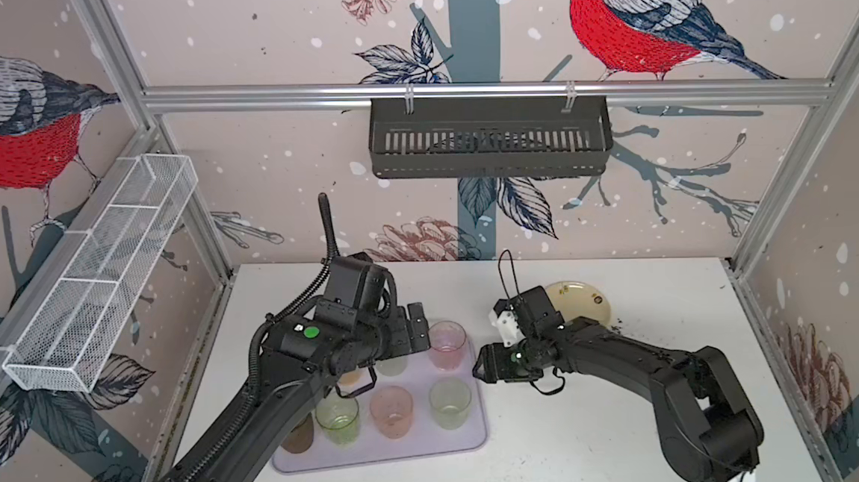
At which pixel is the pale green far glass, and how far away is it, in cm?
(450, 400), 99.2 cm
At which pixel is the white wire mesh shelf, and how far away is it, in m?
(62, 345), 0.706 m
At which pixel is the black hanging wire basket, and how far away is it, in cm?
(454, 138), 107.4 cm
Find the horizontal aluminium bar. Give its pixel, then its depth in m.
(155, 95), 0.936 m
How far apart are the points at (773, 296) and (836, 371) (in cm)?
24.0
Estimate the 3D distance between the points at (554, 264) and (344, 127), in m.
0.534
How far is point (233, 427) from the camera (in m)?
0.475
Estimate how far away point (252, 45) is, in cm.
89.7
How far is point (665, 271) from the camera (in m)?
1.229
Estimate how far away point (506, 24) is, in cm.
88.7
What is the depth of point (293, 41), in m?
0.896
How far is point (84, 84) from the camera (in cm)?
83.4
